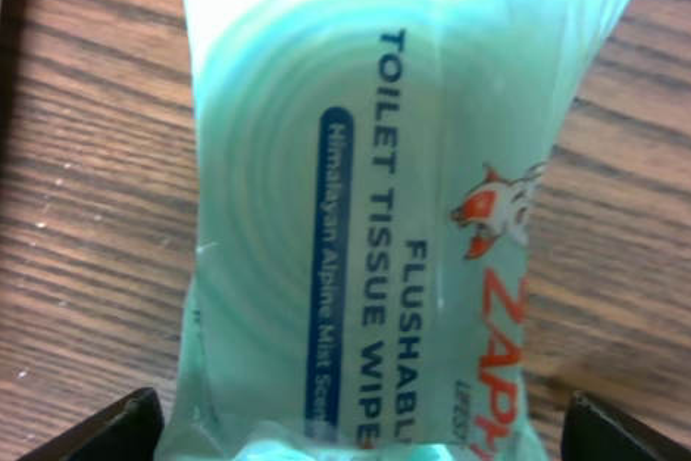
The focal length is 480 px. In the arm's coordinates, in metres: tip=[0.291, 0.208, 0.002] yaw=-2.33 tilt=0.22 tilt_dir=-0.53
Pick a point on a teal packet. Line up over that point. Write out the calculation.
Teal packet: at (385, 87)
Spot straight below the gripper: (362, 389)
Gap right in the image ≈ 0.004 m
Gap up in the image ≈ 0.061 m
Image right, in the arm's axes = (cos(yaw), sin(yaw)) = (cos(-2.33), sin(-2.33)) = (-0.688, -0.725)
Image up, in the arm's axes = (-sin(yaw), cos(yaw)) = (0.725, -0.688)
Move = gap right × image right + gap up × image up = 0.004 × (-0.688, -0.725) + 0.061 × (0.725, -0.688) = (0.041, -0.045) m
Goal = tip + move = (0.291, 0.208) + (0.041, -0.045) = (0.332, 0.163) m
Length of the move = √(0.041² + (-0.045)²) = 0.061 m
Lined up before the move (within 0.02 m)? 0.061 ≥ 0.02, so no
